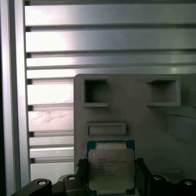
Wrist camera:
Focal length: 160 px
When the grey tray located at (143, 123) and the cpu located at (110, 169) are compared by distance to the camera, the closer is the cpu.
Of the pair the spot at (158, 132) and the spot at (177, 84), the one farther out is the spot at (158, 132).
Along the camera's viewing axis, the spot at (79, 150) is 240 millimeters out.
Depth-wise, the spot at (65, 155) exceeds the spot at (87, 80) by 35 millimeters.
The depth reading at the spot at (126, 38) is 250 millimeters.
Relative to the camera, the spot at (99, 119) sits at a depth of 242 millimeters.
